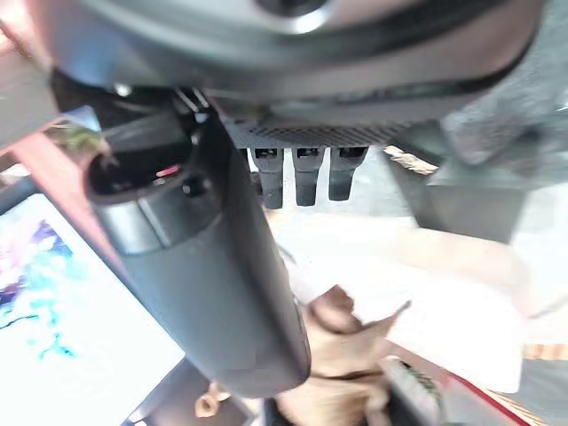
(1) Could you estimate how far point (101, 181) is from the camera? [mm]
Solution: 63 millimetres
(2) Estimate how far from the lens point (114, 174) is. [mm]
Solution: 63 millimetres
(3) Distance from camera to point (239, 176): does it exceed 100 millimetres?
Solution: No
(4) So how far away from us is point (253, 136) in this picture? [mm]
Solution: 81 millimetres
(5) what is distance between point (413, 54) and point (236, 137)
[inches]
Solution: 2.0 inches
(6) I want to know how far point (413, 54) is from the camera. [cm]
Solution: 4.7 centimetres
